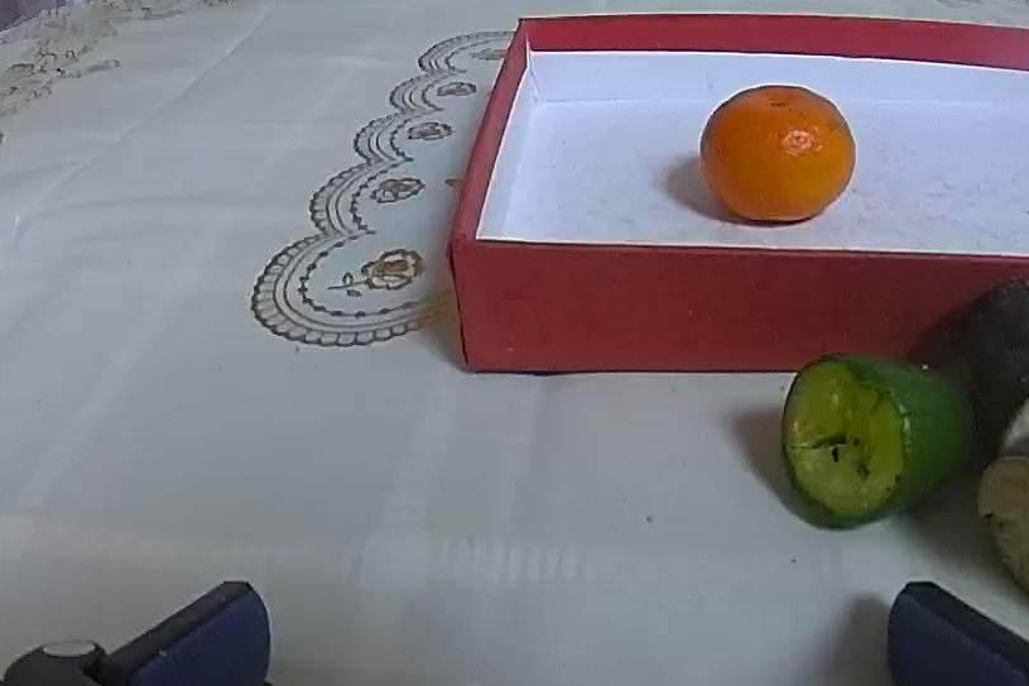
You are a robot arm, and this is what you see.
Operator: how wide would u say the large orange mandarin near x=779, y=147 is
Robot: around 1.8 in
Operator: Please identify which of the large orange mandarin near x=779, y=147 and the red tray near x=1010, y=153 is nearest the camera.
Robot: the large orange mandarin
